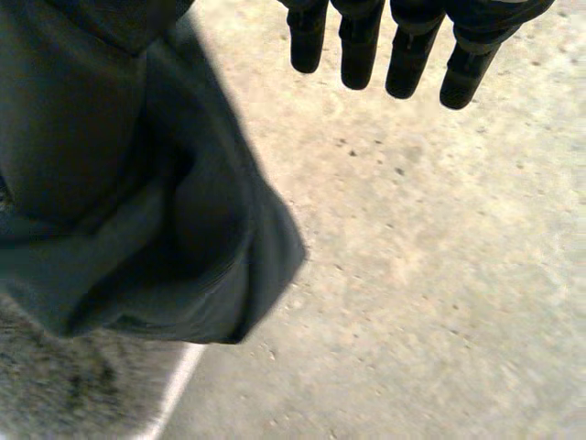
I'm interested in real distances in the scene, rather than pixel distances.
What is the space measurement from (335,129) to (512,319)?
395 millimetres

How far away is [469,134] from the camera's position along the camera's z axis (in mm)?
517

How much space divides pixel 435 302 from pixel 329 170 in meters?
0.26

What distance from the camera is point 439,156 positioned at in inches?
20.56

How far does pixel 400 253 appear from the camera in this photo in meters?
0.54

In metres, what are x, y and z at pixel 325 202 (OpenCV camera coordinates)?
(0.053, -0.022, 0.535)

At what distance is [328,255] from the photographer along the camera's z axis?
54.4 cm

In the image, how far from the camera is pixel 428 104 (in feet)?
1.69

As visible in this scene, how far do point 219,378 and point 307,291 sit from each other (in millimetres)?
201

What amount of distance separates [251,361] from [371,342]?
190mm

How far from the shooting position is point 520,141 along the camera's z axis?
0.52 meters

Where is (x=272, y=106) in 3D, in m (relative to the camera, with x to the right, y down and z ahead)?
(-0.025, -0.159, 0.520)

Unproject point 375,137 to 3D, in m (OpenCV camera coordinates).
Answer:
(0.124, -0.114, 0.522)

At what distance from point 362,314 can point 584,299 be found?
13.23 inches

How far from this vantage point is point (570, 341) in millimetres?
548

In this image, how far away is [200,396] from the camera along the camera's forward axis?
0.58 metres

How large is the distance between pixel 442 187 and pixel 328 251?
7.57 inches

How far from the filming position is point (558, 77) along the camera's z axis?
50.4 centimetres
